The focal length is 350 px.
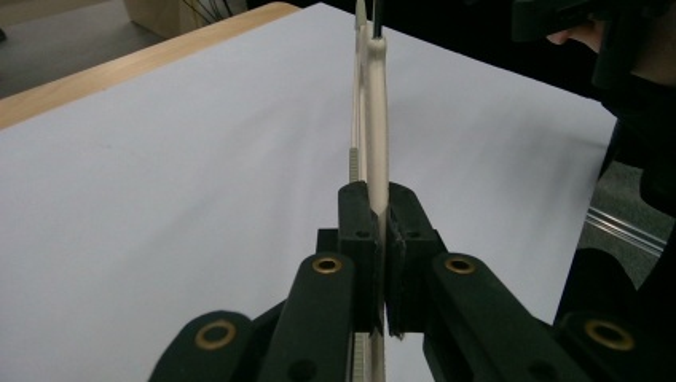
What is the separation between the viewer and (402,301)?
77 mm

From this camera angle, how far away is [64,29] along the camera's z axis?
1706 mm

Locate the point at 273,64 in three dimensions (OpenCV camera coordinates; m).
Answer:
(-0.086, -0.169, 0.460)

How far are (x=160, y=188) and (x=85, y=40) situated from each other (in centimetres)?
186.1

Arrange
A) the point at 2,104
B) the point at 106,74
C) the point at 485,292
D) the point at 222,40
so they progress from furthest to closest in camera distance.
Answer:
the point at 222,40 > the point at 106,74 > the point at 2,104 > the point at 485,292

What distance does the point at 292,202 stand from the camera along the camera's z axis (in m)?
0.305

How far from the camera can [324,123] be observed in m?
0.383

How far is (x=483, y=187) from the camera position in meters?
0.334

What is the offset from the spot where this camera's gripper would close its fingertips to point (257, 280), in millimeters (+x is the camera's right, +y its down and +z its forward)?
(-69, 58, 138)

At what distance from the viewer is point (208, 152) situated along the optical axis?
13.38 inches

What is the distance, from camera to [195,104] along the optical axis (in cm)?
39.1

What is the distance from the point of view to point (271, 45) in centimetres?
49.5

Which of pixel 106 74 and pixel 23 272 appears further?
pixel 106 74

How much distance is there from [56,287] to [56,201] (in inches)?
3.38

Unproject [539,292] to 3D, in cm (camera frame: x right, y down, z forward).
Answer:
(15.4, 7.7, 26.2)

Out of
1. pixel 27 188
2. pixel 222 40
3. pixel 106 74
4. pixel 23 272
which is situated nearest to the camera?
pixel 23 272

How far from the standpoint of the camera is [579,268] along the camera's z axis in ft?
1.292

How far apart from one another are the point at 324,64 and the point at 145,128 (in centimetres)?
23.8

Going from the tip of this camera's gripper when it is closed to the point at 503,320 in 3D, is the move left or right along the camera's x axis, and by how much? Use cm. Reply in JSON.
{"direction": "right", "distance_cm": 1.7}

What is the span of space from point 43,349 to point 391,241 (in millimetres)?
249

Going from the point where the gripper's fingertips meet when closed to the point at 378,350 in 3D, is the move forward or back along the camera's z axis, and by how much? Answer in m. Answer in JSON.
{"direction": "back", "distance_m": 0.030}

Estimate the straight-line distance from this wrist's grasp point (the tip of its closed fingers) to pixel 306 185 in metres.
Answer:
0.210

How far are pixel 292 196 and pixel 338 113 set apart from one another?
0.135 meters

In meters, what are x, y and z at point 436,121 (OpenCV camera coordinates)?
(0.113, -0.081, 0.401)

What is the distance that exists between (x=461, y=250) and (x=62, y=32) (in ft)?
7.178

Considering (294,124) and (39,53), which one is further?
(39,53)

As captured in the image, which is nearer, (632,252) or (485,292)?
(485,292)
